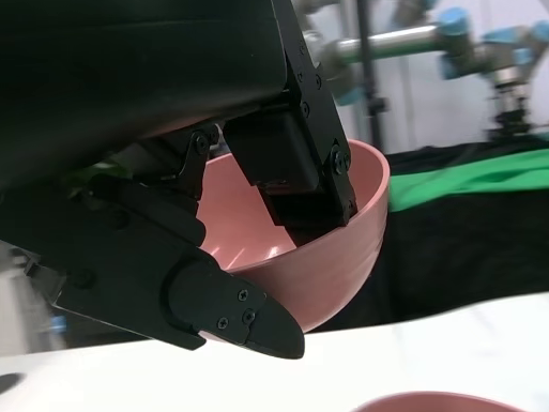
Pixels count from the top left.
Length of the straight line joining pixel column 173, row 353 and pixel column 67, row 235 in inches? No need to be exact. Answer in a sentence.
distance from pixel column 173, row 353 to pixel column 67, row 235 is roughly 17 in
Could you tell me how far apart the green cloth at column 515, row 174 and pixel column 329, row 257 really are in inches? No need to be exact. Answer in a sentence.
In the real scene, the green cloth at column 515, row 174 and pixel column 329, row 257 are separated by 26 in, point to point.
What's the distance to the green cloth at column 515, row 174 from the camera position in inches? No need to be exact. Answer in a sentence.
The z-distance from the camera to the green cloth at column 515, row 174 is 27 in.
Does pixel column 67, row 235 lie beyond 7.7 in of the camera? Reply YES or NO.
NO
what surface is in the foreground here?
A plain white tabletop.
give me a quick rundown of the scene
A black gripper is holding a pink bowl by its rim above a white table, and the edge of another pink object shows at the bottom of the frame. Behind it there's black fabric with a green cloth on it, plus some blurry robot arm hardware against a pale wall.
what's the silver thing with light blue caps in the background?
It looks like a robot arm.
